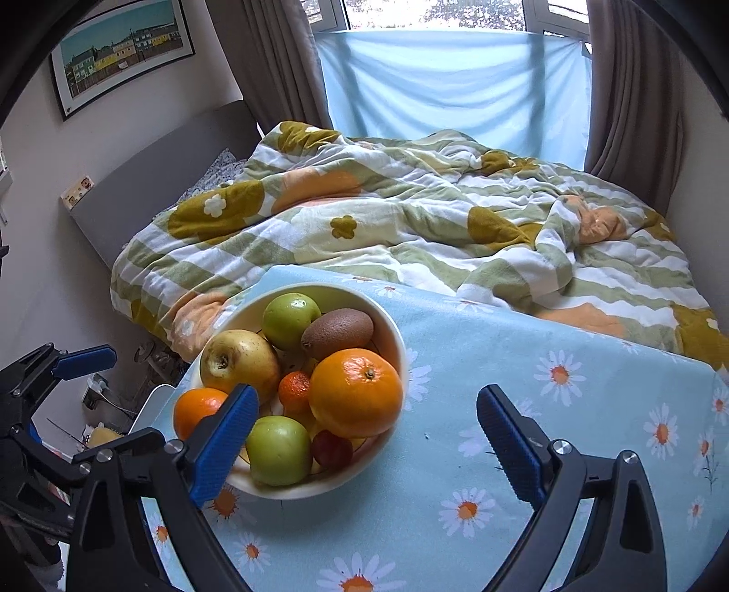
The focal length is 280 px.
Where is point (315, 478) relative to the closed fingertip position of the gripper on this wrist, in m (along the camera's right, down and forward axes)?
(-0.035, 0.080, 0.039)

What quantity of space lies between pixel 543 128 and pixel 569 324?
1.122 m

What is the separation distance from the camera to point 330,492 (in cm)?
18.1

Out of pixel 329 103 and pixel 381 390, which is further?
pixel 329 103

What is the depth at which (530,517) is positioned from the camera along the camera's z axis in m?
0.137

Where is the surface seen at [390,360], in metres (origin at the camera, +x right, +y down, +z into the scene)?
(0.020, 0.039, 0.218)

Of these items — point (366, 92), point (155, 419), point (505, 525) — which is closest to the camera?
point (505, 525)

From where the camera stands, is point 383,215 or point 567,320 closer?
point 567,320

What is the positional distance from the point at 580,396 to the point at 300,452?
234 millimetres

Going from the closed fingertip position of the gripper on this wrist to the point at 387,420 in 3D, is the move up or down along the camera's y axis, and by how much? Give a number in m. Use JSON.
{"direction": "down", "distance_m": 0.028}

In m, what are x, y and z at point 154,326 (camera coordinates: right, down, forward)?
(-0.670, 0.049, 0.706)

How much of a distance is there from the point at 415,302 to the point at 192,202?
814 millimetres

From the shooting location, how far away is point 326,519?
167 millimetres

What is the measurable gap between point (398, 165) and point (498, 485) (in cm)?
82.8

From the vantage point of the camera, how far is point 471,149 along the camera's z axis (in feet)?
2.849

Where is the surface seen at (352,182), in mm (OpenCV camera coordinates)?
(-36, -377, 760)

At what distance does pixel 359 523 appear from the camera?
6.40 inches

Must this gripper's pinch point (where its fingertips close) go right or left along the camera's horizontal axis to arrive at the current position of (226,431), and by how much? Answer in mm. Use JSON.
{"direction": "left", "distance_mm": 50}

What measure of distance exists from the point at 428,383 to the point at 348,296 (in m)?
0.107

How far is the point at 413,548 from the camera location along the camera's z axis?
143 millimetres

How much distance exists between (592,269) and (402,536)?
2.218 ft

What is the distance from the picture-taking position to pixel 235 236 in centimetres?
69.2

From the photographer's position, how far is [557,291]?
1.483ft

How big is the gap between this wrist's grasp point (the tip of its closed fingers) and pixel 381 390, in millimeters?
31

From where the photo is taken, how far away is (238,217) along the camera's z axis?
0.752 meters

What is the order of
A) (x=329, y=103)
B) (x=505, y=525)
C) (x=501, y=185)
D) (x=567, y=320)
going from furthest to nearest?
(x=329, y=103), (x=501, y=185), (x=567, y=320), (x=505, y=525)

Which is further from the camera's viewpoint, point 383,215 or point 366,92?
point 366,92
